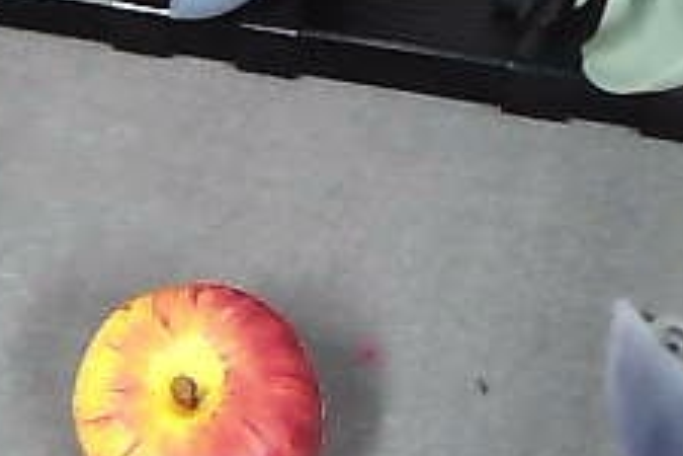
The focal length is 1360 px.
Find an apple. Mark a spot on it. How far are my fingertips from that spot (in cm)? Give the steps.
Where the fingertips would meet: at (171, 339), depth ≈ 13.4 cm
Apple: at (198, 399), depth ≈ 37.9 cm
Ahead = object depth - fingertip depth = 37.9 - 13.4 = 24.5 cm
Right of the fingertips ≈ 0.7 cm
Down from the fingertips ≈ 6.4 cm
Total distance = √(ahead² + right² + down²) = √(24.5² + 0.7² + 6.4²) = 25.3 cm
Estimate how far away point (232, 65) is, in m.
0.52
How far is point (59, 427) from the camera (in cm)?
43.8
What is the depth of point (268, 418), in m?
0.37
